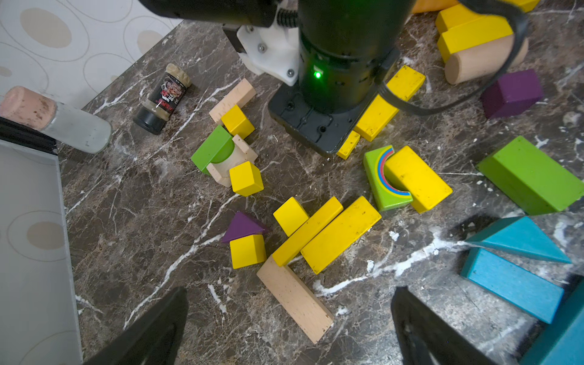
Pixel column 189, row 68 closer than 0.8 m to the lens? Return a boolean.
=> True
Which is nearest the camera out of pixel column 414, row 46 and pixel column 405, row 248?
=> Pixel column 405, row 248.
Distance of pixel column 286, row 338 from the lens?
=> ~0.223 m.
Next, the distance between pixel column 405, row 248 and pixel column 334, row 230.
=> ~0.074 m.
